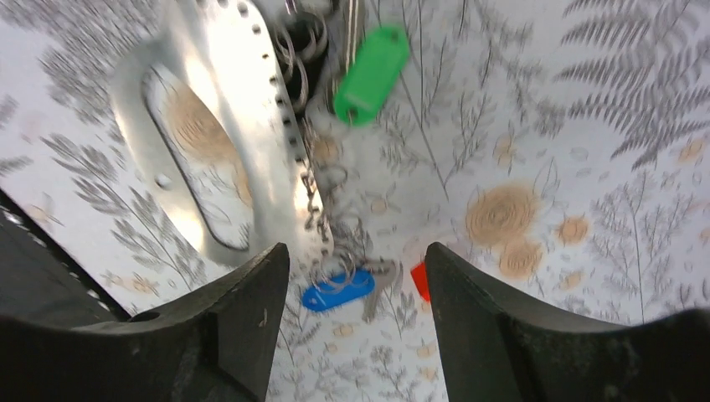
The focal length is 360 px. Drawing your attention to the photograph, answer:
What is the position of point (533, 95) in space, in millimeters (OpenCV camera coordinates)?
(92, -58, 188)

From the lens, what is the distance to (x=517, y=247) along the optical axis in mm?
237

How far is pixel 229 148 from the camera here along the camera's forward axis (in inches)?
7.14

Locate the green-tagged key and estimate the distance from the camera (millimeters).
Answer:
[371,74], 167 millimeters

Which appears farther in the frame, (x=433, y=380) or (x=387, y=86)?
(x=433, y=380)

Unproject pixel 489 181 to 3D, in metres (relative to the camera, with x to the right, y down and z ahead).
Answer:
(0.076, -0.014, 0.210)

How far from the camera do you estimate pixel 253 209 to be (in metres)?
0.198

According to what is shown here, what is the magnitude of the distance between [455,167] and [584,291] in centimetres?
15.5

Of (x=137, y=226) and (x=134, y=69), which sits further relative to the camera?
(x=137, y=226)

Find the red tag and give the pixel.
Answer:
(419, 280)

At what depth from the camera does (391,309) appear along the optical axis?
24.9cm

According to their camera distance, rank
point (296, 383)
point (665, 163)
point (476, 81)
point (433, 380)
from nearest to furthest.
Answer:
point (476, 81)
point (665, 163)
point (296, 383)
point (433, 380)

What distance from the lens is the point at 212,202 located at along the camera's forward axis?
194 mm

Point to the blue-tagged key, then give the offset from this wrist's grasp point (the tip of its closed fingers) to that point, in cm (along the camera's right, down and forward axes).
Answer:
(339, 289), offset (-1.1, 3.6, 8.3)

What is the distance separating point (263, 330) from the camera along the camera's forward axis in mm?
110

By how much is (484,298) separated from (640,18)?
0.596 feet

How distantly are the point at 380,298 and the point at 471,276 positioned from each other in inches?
5.79

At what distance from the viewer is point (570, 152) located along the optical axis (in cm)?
20.8

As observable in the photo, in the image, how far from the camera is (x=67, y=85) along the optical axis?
158 mm

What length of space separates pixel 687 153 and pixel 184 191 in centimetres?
29.4
